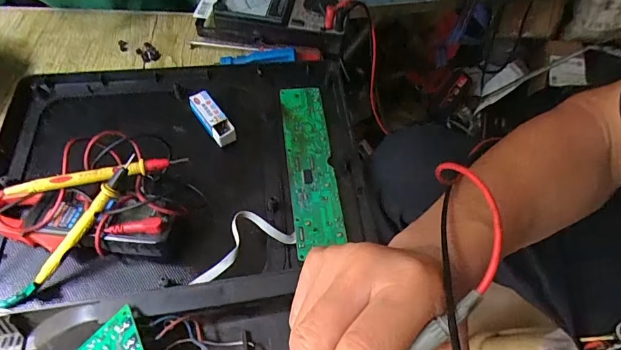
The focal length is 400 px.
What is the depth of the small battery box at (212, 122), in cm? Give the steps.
Edge pixels: (194, 94), (230, 143)
Real size ≈ 6.6 cm
Size in pixels = sqrt((230 - 194)^2 + (143 - 94)^2) = 61 px
Distance from the camera = focal length * real size / size in pixels = 400 * 6.6 / 61 = 43.3 cm
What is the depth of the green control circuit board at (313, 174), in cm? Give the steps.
Edge pixels: (304, 87), (322, 246)
Real size ≈ 16.3 cm
Size in pixels = sqrt((322 - 304)^2 + (246 - 87)^2) = 160 px
Distance from the camera = focal length * real size / size in pixels = 400 * 16.3 / 160 = 40.8 cm
